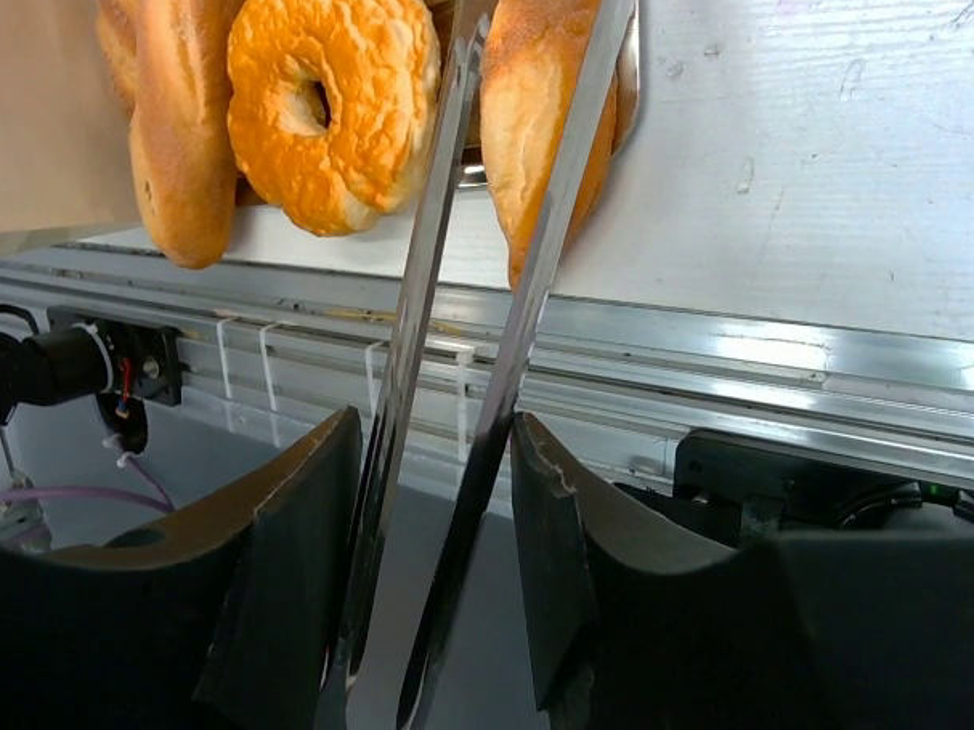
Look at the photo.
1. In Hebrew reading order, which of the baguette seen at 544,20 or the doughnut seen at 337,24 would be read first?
The baguette.
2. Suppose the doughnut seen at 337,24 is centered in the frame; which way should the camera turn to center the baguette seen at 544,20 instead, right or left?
Right.
